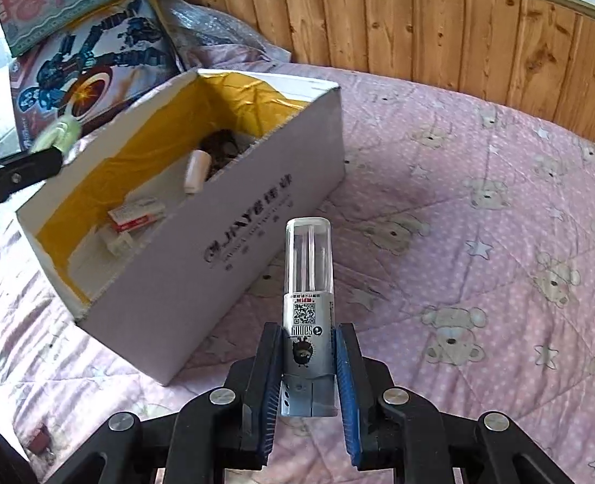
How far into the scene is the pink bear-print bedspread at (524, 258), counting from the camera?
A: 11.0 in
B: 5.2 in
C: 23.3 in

A

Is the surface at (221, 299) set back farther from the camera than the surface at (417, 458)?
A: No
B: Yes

B

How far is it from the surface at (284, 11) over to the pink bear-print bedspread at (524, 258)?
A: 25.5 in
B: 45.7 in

A

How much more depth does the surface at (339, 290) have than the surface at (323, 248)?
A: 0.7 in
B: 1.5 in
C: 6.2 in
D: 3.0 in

C

